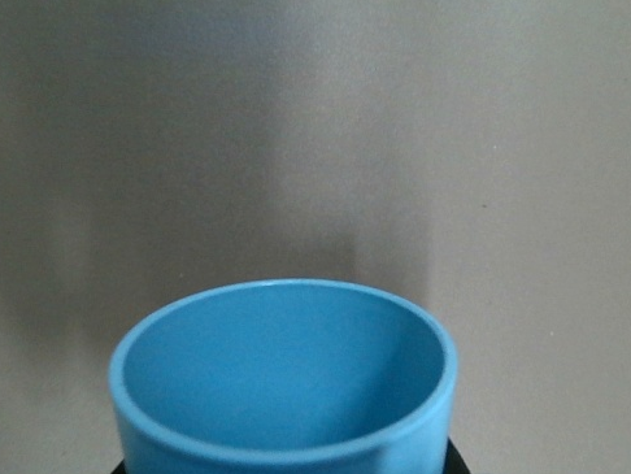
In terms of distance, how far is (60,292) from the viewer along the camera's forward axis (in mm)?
169

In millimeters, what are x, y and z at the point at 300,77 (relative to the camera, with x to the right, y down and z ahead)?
(-5, -55, 176)

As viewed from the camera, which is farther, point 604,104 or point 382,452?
point 604,104

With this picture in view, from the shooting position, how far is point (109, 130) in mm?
170

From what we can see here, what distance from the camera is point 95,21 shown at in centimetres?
16.8

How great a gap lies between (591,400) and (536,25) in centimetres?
14.3

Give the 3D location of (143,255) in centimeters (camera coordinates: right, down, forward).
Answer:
(-5.8, 0.6, 17.2)

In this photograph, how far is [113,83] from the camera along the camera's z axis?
16.9 centimetres

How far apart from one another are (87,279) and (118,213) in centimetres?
2.5

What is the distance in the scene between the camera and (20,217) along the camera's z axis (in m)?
0.167

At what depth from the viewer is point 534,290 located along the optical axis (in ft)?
0.608

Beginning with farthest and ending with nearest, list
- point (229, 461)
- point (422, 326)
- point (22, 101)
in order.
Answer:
point (22, 101), point (422, 326), point (229, 461)

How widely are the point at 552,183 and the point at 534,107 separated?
0.029m

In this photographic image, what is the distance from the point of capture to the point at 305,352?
15.1 cm

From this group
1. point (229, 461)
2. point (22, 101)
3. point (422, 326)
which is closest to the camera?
point (229, 461)

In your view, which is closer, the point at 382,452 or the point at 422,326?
the point at 382,452

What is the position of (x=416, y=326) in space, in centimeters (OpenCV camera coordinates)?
(2.7, 2.5, 13.5)

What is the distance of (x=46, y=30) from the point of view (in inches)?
6.56

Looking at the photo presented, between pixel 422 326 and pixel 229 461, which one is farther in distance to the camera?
pixel 422 326

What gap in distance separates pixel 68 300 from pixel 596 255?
0.192 metres

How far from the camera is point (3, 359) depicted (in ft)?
0.547

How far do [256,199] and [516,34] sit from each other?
4.36 inches

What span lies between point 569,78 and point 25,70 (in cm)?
18.8
